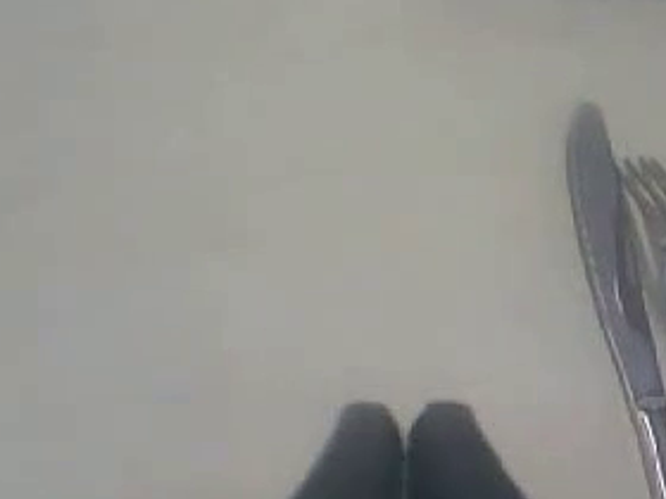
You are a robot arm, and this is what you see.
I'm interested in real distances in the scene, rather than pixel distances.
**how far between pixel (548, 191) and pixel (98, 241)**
About 14.5 cm.

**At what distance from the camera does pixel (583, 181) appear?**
About 37.5 cm.

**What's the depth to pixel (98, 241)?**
About 33.5 cm.

